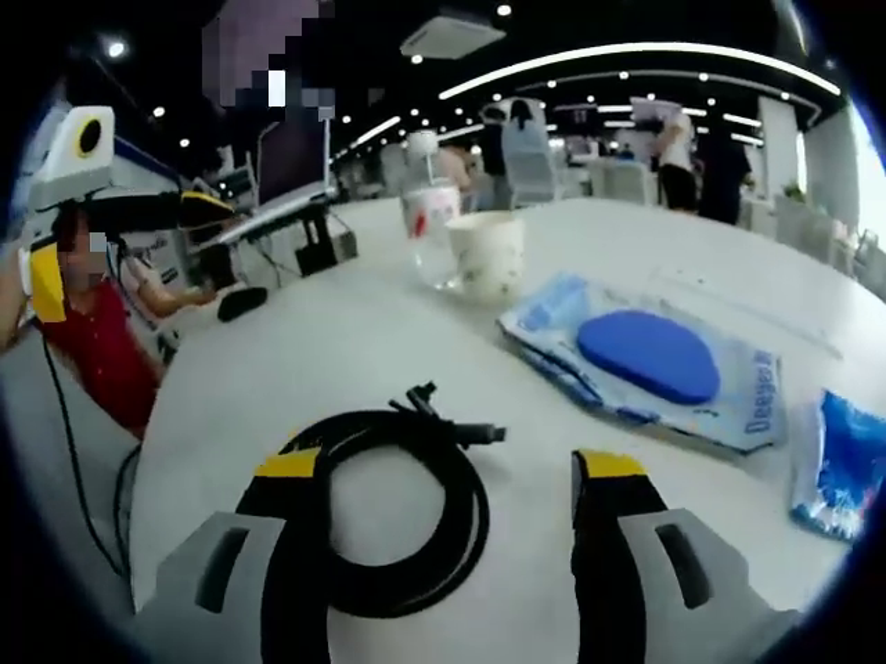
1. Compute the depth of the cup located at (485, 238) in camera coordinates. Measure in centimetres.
The depth is 22.8 centimetres.
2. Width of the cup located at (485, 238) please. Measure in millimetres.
The cup located at (485, 238): about 59 millimetres.
